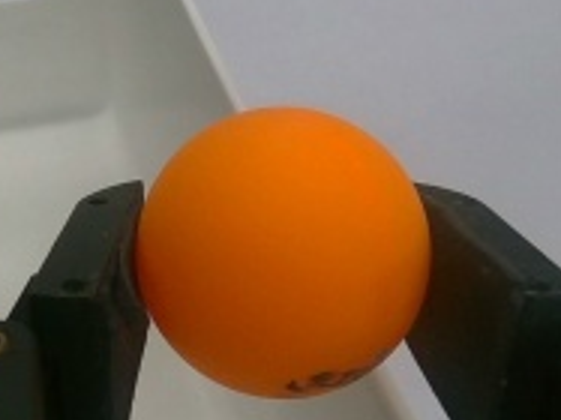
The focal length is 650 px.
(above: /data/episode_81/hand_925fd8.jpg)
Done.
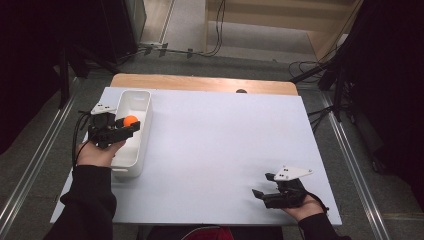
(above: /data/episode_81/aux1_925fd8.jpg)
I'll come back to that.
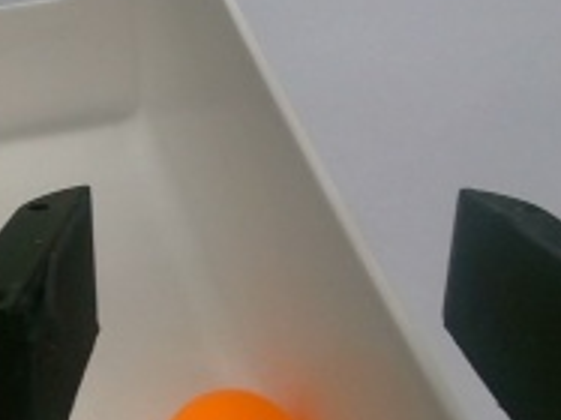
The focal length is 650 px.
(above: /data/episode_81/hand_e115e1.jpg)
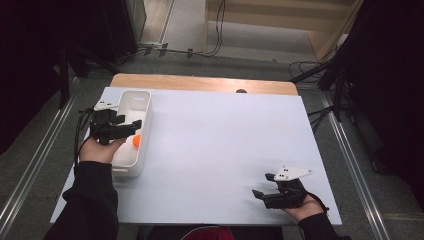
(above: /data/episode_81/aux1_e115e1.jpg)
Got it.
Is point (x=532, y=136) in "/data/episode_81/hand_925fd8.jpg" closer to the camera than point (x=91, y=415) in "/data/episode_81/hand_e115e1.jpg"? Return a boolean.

false

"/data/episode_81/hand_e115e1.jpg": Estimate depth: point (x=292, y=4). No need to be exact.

33 centimetres

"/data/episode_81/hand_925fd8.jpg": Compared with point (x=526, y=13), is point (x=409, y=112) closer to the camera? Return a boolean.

true

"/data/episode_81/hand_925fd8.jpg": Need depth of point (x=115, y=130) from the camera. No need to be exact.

27 centimetres

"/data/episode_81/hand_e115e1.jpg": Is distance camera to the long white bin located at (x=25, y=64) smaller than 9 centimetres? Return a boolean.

false

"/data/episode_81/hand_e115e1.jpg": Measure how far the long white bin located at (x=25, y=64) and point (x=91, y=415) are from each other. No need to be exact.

12 centimetres

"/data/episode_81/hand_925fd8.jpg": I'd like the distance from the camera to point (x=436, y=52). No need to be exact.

35 centimetres

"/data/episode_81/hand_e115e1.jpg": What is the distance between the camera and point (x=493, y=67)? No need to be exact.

33 centimetres

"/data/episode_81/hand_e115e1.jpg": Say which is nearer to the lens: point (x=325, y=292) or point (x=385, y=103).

point (x=325, y=292)

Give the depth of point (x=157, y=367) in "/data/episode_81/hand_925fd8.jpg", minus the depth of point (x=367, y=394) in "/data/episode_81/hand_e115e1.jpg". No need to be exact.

8 centimetres

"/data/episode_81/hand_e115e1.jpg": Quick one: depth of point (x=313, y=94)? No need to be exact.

30 centimetres

